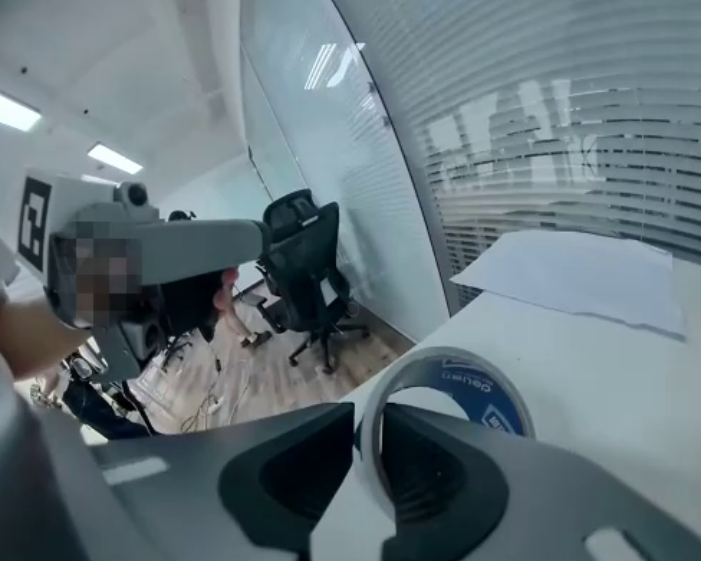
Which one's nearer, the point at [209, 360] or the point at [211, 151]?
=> point at [209, 360]
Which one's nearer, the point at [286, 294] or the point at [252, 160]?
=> point at [286, 294]
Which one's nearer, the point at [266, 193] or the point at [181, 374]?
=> point at [181, 374]
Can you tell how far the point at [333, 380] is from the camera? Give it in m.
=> 1.28
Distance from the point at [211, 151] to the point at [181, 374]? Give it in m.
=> 4.02
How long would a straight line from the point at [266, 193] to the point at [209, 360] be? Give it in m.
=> 3.35
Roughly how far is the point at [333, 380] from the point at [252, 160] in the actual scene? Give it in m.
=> 4.45
